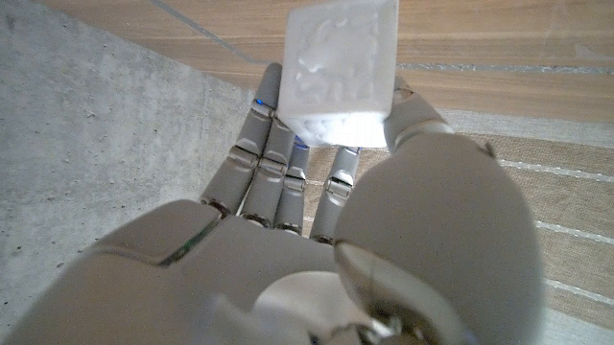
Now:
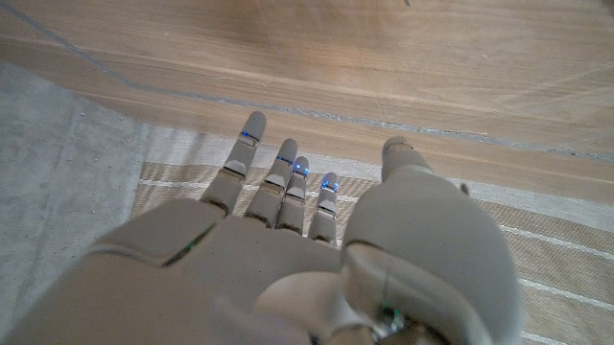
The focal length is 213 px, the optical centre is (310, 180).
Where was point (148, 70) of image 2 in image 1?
[271, 46]
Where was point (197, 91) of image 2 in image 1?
hidden
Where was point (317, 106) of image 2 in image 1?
[448, 58]
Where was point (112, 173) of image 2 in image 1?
[232, 137]
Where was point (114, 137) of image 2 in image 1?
[230, 106]
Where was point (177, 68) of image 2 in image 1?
hidden
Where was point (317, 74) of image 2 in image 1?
[471, 22]
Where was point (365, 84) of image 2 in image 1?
[544, 24]
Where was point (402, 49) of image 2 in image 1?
out of view
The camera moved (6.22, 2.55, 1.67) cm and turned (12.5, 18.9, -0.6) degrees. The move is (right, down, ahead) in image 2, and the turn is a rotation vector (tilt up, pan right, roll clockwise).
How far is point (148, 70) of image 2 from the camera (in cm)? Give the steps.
In image 1: (271, 46)
Lens distortion: small, but non-square pixels can throw off triangulation
Depth by eye ≈ 29.1 cm
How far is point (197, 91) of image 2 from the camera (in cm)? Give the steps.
In image 1: hidden, so can't triangulate
Depth by eye ≈ 32.7 cm
